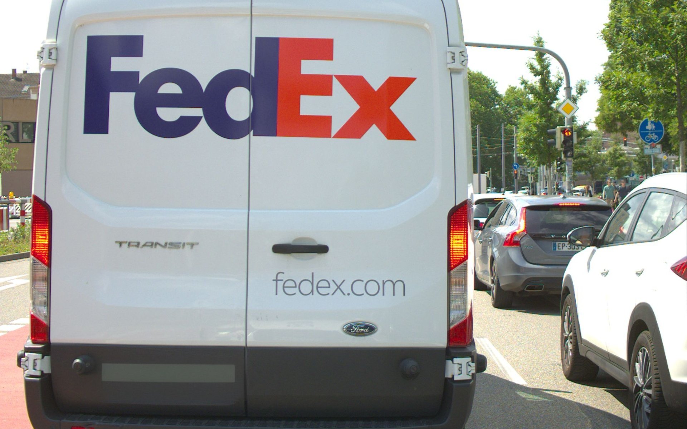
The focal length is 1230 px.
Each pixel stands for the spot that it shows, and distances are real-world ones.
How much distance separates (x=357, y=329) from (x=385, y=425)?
16.2 inches

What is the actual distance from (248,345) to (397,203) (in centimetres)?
86

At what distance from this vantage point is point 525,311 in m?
15.5

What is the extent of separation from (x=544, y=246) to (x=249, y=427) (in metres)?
10.4

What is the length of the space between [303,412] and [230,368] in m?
0.36

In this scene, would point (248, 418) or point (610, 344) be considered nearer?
point (248, 418)

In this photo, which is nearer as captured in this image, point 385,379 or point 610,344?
point 385,379

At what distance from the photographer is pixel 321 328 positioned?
5108 millimetres

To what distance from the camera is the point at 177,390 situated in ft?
16.8

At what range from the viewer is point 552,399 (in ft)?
29.9

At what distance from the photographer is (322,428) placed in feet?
16.8

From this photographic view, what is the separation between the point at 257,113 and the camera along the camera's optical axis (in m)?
5.22

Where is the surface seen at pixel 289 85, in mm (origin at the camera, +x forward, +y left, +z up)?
(5197, 218, 527)

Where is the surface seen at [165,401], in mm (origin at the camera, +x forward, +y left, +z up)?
(5123, 733, -796)

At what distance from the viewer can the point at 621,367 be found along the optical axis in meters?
8.21

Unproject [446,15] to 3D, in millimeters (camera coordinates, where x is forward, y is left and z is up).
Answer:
(5305, -453, 836)

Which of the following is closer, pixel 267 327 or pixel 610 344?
pixel 267 327

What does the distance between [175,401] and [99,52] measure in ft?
4.97

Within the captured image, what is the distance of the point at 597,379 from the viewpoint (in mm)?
9567

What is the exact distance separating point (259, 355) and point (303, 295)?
312 millimetres

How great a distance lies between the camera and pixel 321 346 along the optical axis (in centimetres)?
512
